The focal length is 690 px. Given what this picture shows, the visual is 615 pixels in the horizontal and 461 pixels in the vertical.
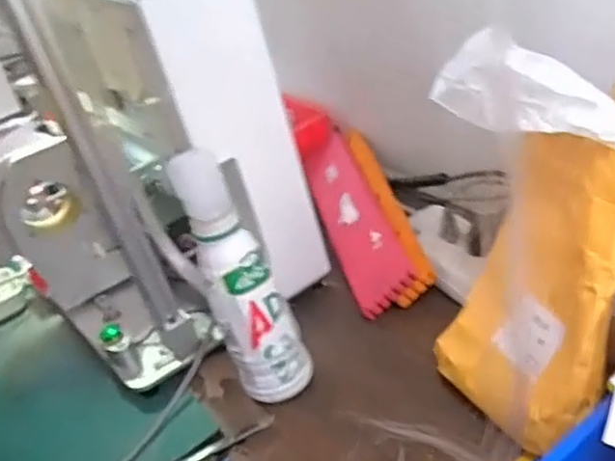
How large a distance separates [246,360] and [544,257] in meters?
0.275

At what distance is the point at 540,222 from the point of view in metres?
0.535

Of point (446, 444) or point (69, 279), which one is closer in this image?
point (446, 444)

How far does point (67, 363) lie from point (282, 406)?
28.4 cm

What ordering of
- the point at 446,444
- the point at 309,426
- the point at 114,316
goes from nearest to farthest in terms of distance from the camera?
1. the point at 446,444
2. the point at 309,426
3. the point at 114,316

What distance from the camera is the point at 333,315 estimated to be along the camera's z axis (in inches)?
29.13

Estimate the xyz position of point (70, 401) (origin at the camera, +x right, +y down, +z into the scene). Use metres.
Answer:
(-0.239, 0.176, 0.731)

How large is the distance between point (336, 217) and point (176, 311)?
0.250 metres

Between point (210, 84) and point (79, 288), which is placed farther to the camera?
point (79, 288)

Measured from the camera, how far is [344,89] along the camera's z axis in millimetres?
1204

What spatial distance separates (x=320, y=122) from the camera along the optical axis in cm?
103.0

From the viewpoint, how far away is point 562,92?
443 millimetres

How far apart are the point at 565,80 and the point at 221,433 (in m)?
0.425

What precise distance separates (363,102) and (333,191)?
36.0cm

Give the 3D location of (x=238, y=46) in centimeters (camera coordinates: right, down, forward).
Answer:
(-6.0, -16.6, 64.3)

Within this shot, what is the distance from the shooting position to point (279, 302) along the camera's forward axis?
61.0 cm

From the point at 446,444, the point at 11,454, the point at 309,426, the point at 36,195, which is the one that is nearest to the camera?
the point at 446,444

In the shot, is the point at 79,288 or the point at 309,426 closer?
the point at 309,426

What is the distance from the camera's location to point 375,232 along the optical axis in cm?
77.4

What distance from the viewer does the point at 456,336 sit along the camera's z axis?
1.949 feet

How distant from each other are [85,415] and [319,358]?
0.236m

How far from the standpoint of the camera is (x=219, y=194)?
0.569 metres

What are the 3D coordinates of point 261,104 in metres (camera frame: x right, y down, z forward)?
(-0.043, -0.120, 0.674)
